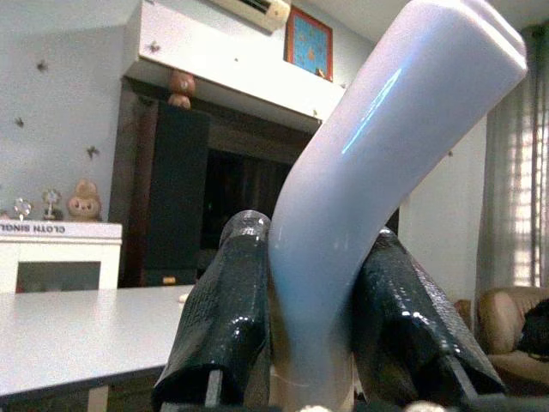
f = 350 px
<question>distance from camera to point (x=328, y=322) in cm?</question>
<answer>7.0 centimeters.</answer>
<question>In this photo, does point (x=370, y=384) lie less than 10 centimeters from the point the shot was taken from? Answer yes or no.</question>
<answer>Yes.</answer>
<question>I'd like to know the distance between point (x=323, y=176) and point (x=111, y=275). [cm]</question>
<answer>119.6 centimeters.</answer>
<question>Point (x=361, y=187): less than 12 centimeters from camera? Answer yes or no.</question>
<answer>Yes.</answer>
<question>How far away does point (x=364, y=181) sit from the point where this was shot in cm?</question>
<answer>6.3 centimeters.</answer>
